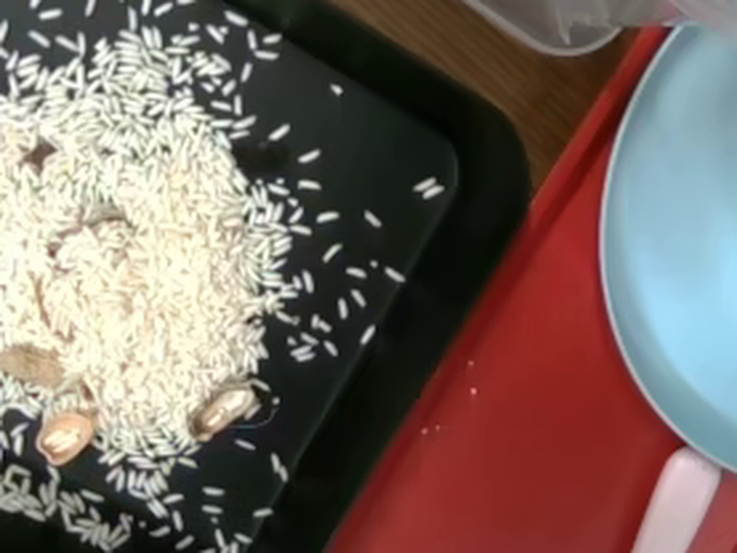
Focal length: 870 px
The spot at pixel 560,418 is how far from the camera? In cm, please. 28.7 centimetres.
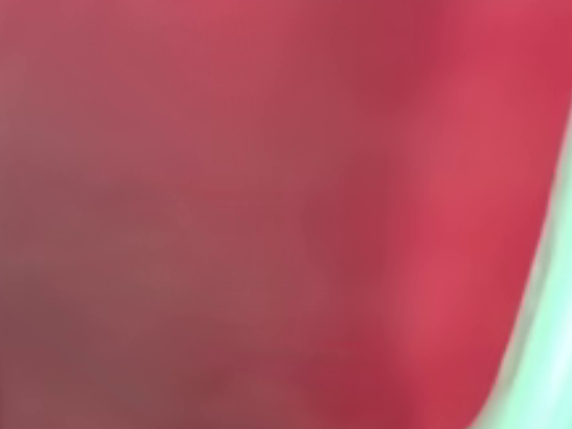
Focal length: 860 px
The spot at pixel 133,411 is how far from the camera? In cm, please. 9.9 centimetres.
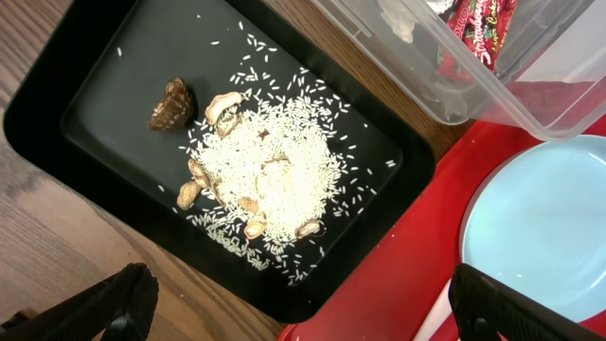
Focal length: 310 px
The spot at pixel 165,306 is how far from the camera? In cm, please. 28.7 centimetres.
